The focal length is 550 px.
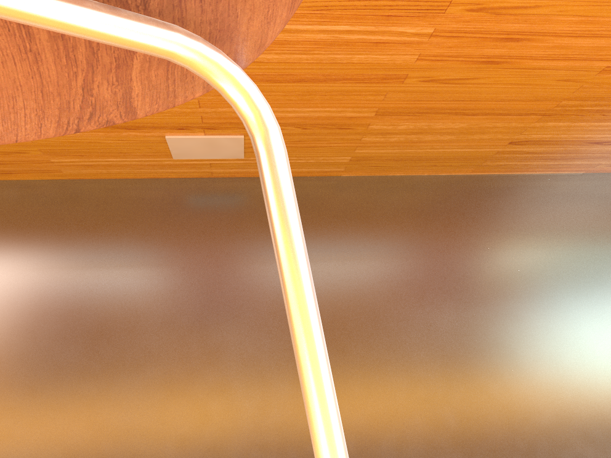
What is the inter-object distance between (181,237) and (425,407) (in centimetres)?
53

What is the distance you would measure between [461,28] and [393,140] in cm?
31

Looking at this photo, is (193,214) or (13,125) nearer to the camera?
(13,125)

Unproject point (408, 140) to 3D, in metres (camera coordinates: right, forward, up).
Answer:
(0.16, 0.87, 0.14)

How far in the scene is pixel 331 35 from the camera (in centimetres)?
57

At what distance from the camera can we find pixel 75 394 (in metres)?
0.91

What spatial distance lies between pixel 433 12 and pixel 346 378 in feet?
2.10

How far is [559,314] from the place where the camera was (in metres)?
1.03

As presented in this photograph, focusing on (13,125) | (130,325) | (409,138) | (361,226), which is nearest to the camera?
(13,125)

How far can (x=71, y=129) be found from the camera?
0.73 feet

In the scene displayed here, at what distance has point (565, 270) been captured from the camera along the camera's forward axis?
1.05 meters

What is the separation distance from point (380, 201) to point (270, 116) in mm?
849

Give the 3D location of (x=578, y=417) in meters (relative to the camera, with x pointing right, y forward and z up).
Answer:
(0.49, 0.99, -0.34)

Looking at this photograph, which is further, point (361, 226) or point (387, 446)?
point (361, 226)

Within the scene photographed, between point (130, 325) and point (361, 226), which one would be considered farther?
point (361, 226)

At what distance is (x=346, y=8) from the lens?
522mm

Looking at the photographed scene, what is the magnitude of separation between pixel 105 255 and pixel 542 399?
82 cm

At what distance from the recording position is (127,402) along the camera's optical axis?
0.91 m

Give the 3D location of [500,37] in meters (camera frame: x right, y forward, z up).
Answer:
(0.21, 0.59, 0.21)

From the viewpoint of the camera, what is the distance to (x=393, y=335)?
0.98 m

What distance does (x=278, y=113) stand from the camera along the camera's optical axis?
2.46 ft

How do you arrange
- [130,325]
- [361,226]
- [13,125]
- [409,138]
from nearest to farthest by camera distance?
1. [13,125]
2. [409,138]
3. [130,325]
4. [361,226]

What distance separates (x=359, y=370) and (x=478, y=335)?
0.23 m
